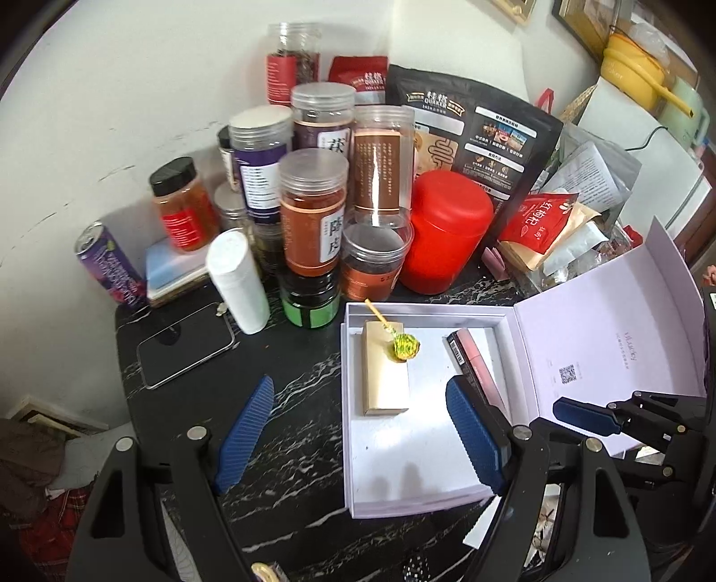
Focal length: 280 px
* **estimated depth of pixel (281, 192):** 20.5 centimeters
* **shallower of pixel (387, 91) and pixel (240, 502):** Pixel (240, 502)
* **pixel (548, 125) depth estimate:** 22.7 centimeters
